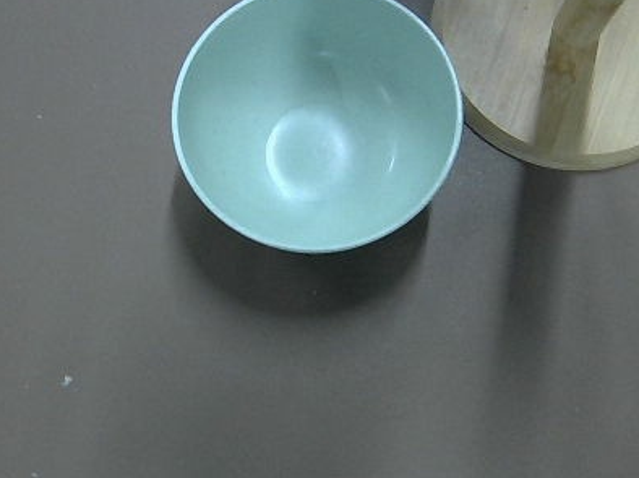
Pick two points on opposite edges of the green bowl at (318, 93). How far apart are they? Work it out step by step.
Actual size ≈ 13.2 cm
Edges: (172, 116), (461, 116)
Apparent size = 461 − 172 = 289 px
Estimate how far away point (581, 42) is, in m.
0.379
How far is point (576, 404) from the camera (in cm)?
36.4
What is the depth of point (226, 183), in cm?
36.6
